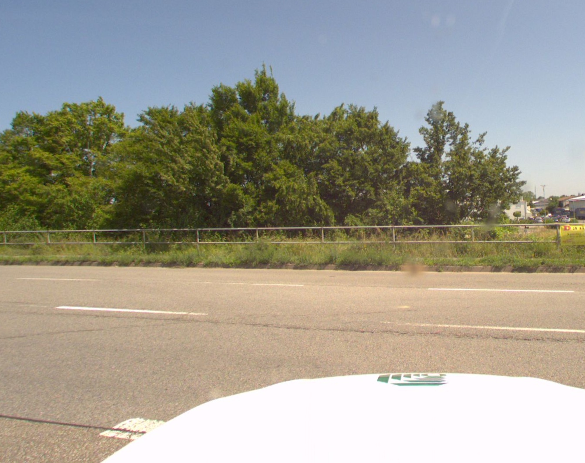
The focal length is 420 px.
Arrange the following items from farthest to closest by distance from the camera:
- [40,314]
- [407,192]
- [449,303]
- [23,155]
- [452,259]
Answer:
1. [23,155]
2. [407,192]
3. [452,259]
4. [40,314]
5. [449,303]

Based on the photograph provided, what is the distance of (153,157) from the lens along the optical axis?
2389 cm

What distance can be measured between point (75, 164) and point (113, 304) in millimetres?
22326

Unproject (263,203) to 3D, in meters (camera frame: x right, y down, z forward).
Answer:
(-1.12, -1.31, 20.95)

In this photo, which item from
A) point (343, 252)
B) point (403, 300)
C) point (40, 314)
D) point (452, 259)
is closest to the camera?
point (403, 300)

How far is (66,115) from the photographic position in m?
28.1

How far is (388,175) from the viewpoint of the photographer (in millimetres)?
19779

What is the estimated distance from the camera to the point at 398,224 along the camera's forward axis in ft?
56.4

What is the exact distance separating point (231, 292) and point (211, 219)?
1545cm

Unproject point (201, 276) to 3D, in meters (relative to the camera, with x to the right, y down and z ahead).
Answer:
(-2.34, 1.23, 13.17)

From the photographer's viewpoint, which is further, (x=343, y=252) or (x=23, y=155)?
(x=23, y=155)

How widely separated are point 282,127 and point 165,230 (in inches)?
289

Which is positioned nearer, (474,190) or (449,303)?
(449,303)

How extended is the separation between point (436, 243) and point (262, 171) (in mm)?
10066

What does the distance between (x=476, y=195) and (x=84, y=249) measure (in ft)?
61.4

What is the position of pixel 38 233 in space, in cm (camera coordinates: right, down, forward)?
(-1251, 3, 2651)

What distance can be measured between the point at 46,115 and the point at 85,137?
227cm

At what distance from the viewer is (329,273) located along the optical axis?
12.6 m

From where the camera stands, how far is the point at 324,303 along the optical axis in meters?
7.75

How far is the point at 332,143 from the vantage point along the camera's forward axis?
65.9 ft

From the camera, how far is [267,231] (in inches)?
827

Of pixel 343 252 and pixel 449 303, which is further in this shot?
pixel 343 252

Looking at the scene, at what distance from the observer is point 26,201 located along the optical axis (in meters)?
27.5
